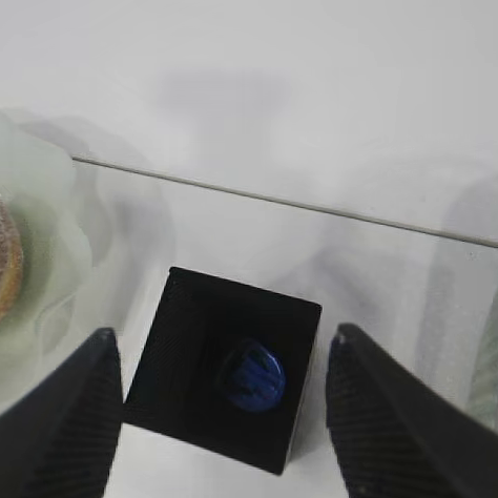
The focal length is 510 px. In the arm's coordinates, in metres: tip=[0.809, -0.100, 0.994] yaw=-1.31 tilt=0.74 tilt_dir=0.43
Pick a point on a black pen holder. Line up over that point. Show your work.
Black pen holder: at (225, 367)
Spot straight below the gripper: (265, 368)
Gap right in the picture ≈ -0.025 m
Gap up in the picture ≈ 0.000 m
Picture right, in the arm's axes = (cos(yaw), sin(yaw)) = (cos(-1.31), sin(-1.31)) = (0.258, -0.966)
Picture up, in the arm's axes = (-sin(yaw), cos(yaw)) = (0.966, 0.258)
Move = gap right × picture right + gap up × picture up = -0.025 × (0.258, -0.966) + 0.000 × (0.966, 0.258) = (-0.006, 0.024) m
Goal = tip + move = (0.809, -0.100) + (-0.006, 0.024) = (0.803, -0.076) m
Length of the move = √((-0.006)² + 0.024²) = 0.025 m
Lined up before moving (within 0.02 m)? 0.025 ≥ 0.02, so no
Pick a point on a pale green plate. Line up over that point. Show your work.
Pale green plate: at (67, 226)
Spot straight below the gripper: (265, 368)
Gap right in the picture ≈ -0.121 m
Gap up in the picture ≈ 0.088 m
Picture right, in the arm's axes = (cos(yaw), sin(yaw)) = (cos(-1.31), sin(-1.31)) = (0.258, -0.966)
Picture up, in the arm's axes = (-sin(yaw), cos(yaw)) = (0.966, 0.258)
Move = gap right × picture right + gap up × picture up = -0.121 × (0.258, -0.966) + 0.088 × (0.966, 0.258) = (0.054, 0.140) m
Goal = tip + move = (0.809, -0.100) + (0.054, 0.140) = (0.863, 0.040) m
Length of the move = √(0.054² + 0.140²) = 0.150 m
Lined up before moving (within 0.02 m)? 0.150 ≥ 0.02, so no
